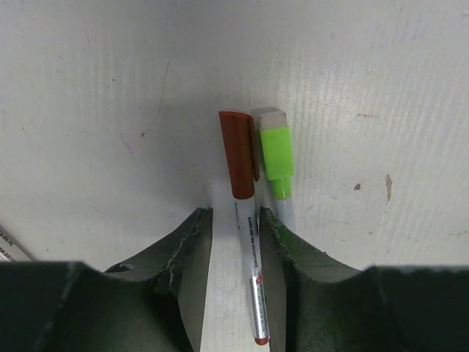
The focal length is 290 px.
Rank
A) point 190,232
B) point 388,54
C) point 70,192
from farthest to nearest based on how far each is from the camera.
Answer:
point 70,192, point 388,54, point 190,232

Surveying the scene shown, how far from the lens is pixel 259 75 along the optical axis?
0.419 feet

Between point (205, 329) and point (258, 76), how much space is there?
0.153 meters

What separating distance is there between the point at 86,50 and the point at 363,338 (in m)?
0.141

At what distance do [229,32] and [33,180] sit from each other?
0.392 ft

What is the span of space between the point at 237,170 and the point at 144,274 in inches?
3.05

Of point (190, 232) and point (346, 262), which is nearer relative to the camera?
point (190, 232)

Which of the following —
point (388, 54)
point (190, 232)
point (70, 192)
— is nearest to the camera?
point (190, 232)

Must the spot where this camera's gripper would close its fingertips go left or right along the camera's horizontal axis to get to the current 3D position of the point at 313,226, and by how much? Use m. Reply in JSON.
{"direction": "right", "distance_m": 0.042}

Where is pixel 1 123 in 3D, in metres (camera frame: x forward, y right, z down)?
(0.134, -0.110, -0.026)

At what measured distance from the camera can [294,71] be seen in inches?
5.01

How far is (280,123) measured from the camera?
0.409 ft

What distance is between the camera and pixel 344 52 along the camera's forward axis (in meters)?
0.125

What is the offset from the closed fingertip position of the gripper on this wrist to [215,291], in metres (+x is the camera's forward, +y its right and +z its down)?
(0.021, -0.011, 0.049)

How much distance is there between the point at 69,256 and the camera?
16.0 centimetres

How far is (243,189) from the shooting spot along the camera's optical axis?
138mm

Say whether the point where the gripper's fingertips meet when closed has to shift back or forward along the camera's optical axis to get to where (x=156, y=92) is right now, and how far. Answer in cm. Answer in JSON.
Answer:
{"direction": "back", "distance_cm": 2.0}

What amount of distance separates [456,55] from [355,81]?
0.045 metres

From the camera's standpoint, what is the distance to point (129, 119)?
5.27 inches

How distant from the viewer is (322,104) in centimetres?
13.3

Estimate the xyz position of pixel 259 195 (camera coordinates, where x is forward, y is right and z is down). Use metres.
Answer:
(0.148, 0.013, 0.008)

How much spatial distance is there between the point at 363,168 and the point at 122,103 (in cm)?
12.1

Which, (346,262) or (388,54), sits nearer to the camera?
(388,54)

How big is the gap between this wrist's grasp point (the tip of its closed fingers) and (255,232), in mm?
15

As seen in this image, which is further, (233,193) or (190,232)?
(233,193)

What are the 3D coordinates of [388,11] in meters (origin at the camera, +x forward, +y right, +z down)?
(0.119, 0.065, -0.070)

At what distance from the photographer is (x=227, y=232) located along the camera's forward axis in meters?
0.156
